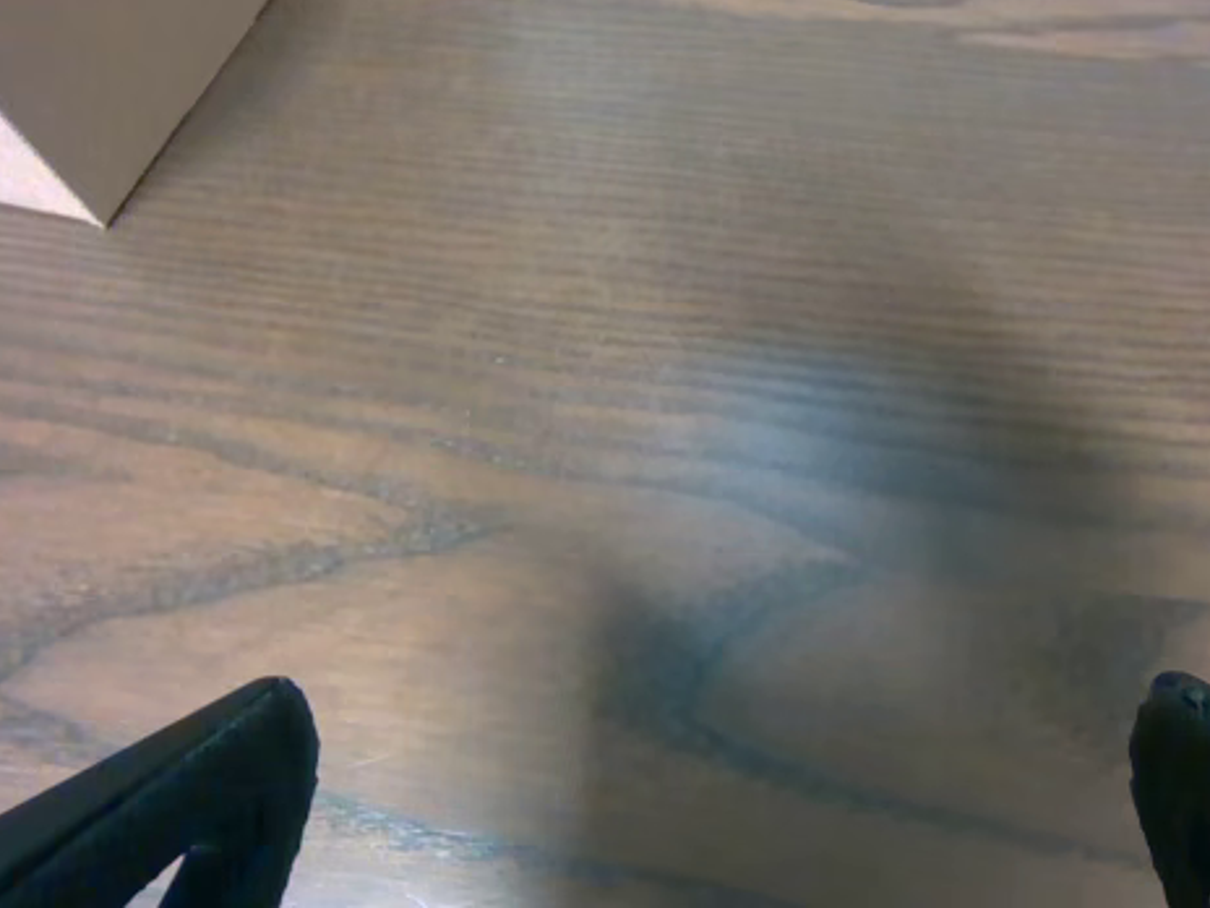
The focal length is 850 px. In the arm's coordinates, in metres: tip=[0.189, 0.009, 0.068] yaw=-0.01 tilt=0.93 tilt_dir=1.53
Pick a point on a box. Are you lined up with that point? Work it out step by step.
Box: at (53, 61)
Spot straight below the gripper: (700, 809)
Gap right in the image ≈ -0.156 m
Gap up in the image ≈ 0.156 m
Image right, in the arm's axes = (cos(yaw), sin(yaw)) = (cos(-0.01), sin(-0.01)) = (1.000, -0.010)
Image up, in the arm's axes = (-sin(yaw), cos(yaw)) = (0.010, 1.000)
Move = gap right × image right + gap up × image up = -0.156 × (1.000, -0.010) + 0.156 × (0.010, 1.000) = (-0.154, 0.158) m
Goal = tip + move = (0.189, 0.009) + (-0.154, 0.158) = (0.035, 0.167) m
Distance to move = √((-0.154)² + 0.158²) = 0.221 m
Lined up (within 0.02 m)? 0.221 ≥ 0.02, so no
